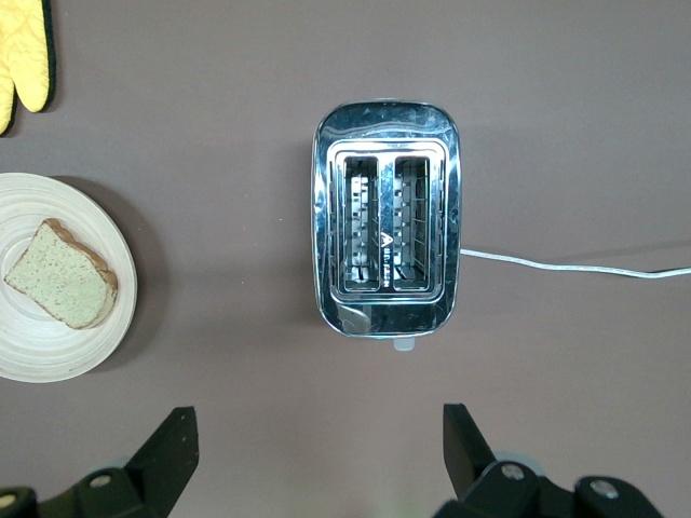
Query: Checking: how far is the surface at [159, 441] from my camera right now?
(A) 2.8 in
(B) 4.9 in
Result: B
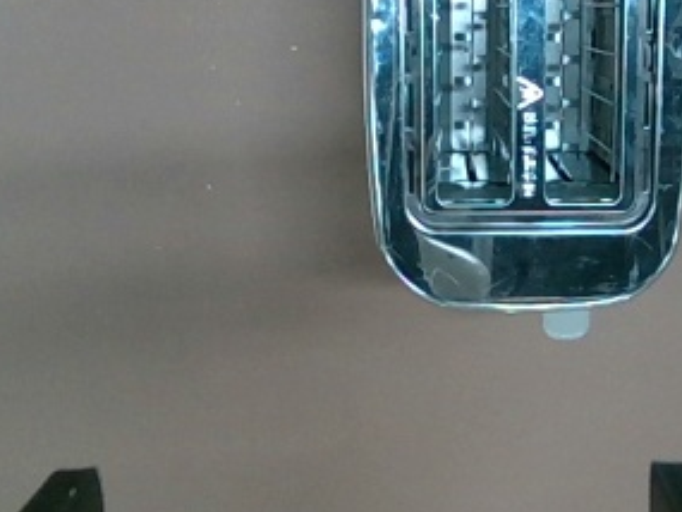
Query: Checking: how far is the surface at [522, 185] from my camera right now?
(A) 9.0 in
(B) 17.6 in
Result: B
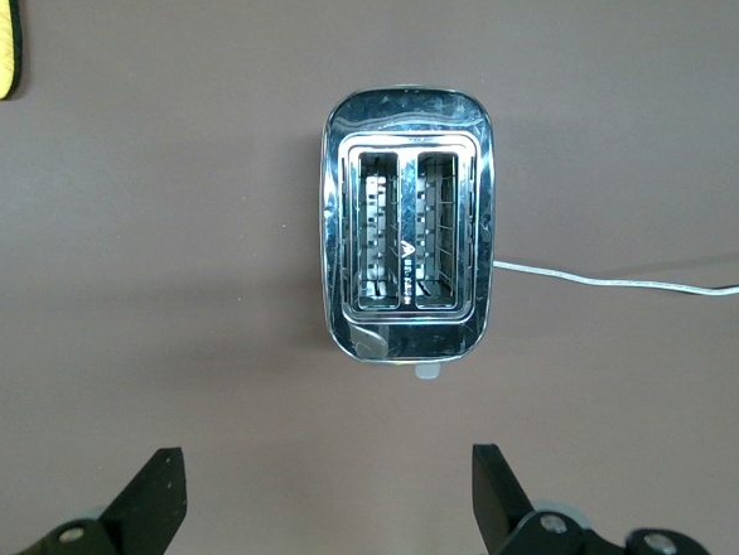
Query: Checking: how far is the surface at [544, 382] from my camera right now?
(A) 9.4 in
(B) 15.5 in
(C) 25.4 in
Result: C
